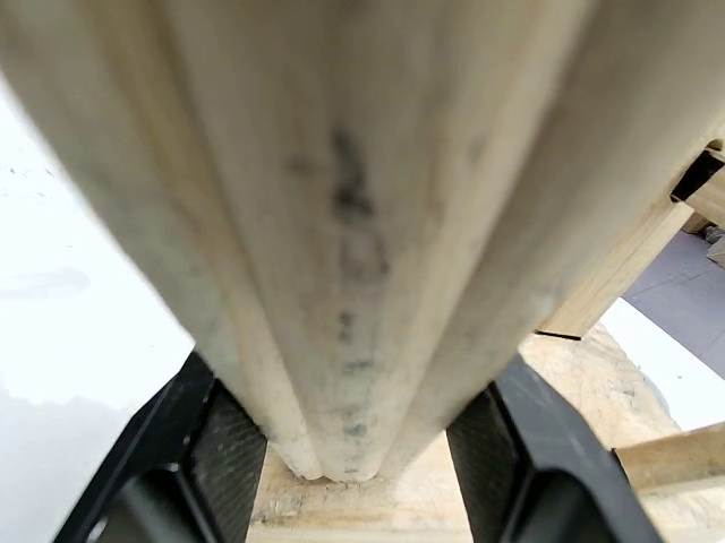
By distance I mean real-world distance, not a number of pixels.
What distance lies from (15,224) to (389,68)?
232 mm

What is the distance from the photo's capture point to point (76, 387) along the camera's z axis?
5.20 inches

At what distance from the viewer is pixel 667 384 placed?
0.805 ft

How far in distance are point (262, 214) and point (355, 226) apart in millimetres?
12

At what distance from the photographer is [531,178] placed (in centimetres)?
4.0

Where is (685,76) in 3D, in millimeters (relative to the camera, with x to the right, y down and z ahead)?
(30, -20, 31)

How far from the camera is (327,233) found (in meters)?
0.043

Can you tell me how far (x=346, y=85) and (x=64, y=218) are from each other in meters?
0.227

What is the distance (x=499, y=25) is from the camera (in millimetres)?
29

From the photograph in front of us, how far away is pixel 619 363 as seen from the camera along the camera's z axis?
219mm

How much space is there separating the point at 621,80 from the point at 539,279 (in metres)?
0.026

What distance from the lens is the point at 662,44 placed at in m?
0.030

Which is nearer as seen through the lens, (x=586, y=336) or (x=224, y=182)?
(x=224, y=182)

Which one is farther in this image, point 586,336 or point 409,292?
point 586,336

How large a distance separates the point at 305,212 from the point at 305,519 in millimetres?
94

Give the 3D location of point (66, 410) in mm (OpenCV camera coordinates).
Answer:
(-107, 43, 125)

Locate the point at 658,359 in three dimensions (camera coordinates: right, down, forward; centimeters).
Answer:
(23.2, 5.1, 26.6)

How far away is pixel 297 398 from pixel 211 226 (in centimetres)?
3.6

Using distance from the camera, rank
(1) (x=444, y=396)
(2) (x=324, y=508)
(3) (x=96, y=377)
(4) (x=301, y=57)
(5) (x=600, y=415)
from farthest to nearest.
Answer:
(5) (x=600, y=415)
(3) (x=96, y=377)
(2) (x=324, y=508)
(1) (x=444, y=396)
(4) (x=301, y=57)

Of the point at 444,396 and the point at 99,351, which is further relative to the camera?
the point at 99,351

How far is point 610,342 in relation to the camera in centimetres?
23.4

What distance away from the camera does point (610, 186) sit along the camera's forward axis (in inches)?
1.58

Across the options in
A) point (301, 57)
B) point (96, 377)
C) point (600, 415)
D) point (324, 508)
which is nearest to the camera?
point (301, 57)
